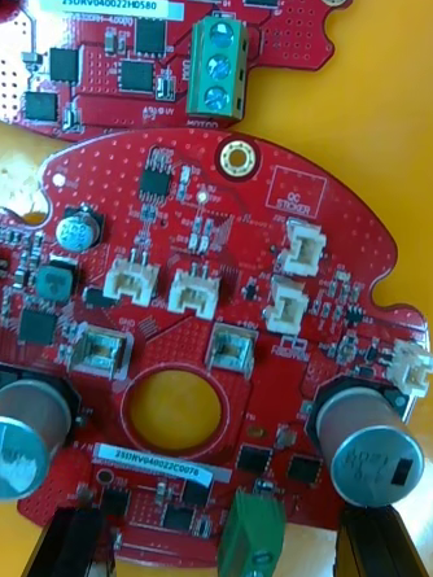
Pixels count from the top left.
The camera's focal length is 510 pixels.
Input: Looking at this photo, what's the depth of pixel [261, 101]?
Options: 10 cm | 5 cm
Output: 10 cm
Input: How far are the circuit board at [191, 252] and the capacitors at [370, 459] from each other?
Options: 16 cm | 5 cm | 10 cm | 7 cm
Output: 5 cm
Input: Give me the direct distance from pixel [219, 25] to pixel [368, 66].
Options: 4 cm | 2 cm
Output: 4 cm
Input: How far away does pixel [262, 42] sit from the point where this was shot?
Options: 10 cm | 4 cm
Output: 10 cm
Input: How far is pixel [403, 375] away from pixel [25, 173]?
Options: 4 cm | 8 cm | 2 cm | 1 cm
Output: 8 cm
